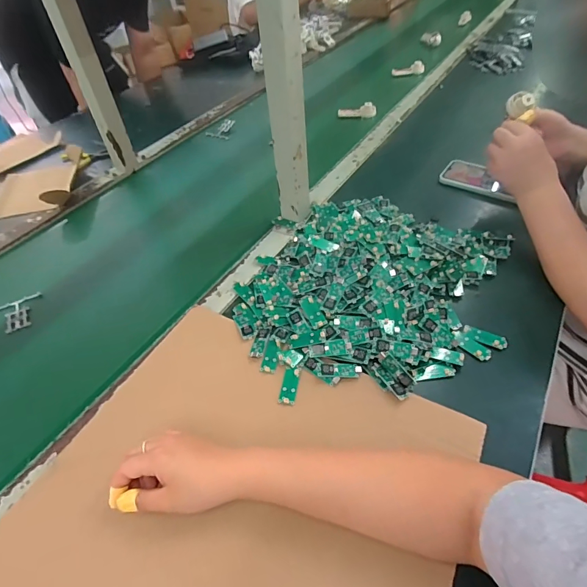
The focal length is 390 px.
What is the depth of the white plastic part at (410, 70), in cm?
116.3
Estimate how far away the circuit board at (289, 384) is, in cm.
45.9
